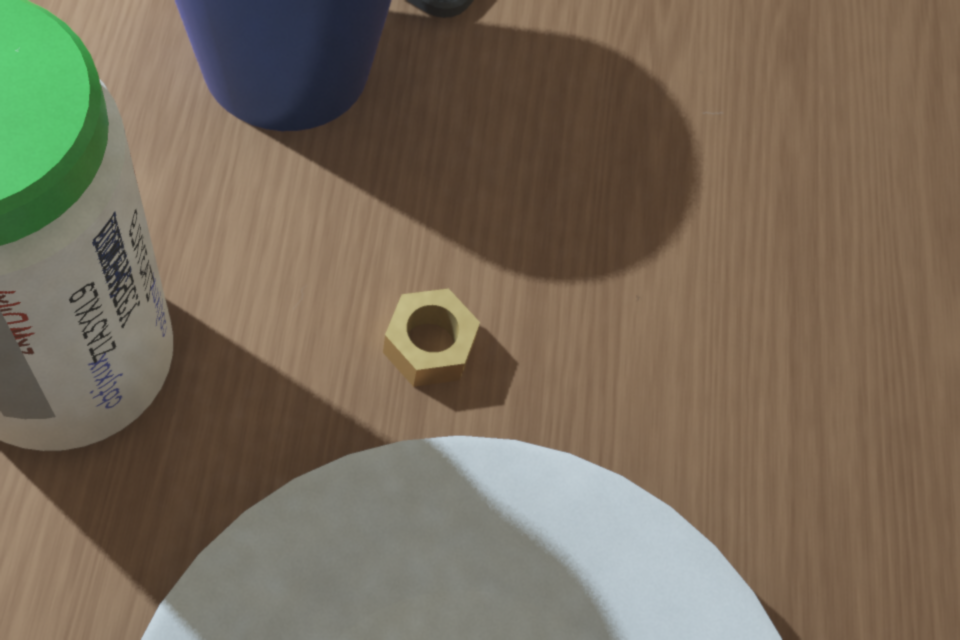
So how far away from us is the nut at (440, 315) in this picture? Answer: roughly 0.378 meters
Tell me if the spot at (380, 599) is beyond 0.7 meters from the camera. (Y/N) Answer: N
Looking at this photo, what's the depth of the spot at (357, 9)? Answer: roughly 0.353 meters
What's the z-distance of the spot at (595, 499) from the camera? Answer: roughly 0.346 meters
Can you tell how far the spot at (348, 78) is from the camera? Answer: roughly 0.392 meters
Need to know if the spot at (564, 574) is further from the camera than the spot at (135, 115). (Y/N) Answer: N
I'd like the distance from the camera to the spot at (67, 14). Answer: roughly 0.419 meters
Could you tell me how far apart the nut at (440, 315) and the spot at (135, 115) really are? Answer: roughly 0.126 meters
